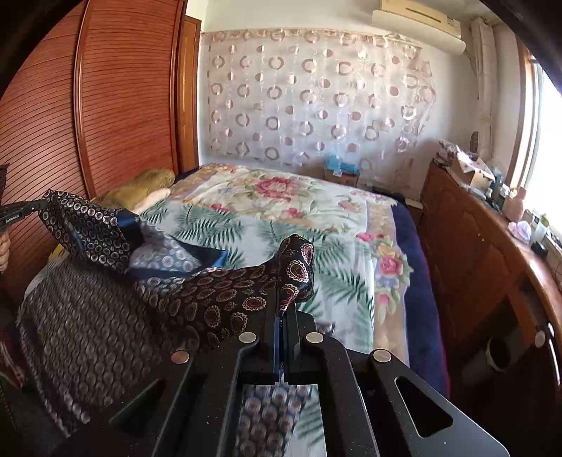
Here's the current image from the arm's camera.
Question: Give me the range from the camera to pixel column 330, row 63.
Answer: 1.38 metres

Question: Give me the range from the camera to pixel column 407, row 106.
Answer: 1.36 metres

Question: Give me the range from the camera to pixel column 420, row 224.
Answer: 1.68 metres

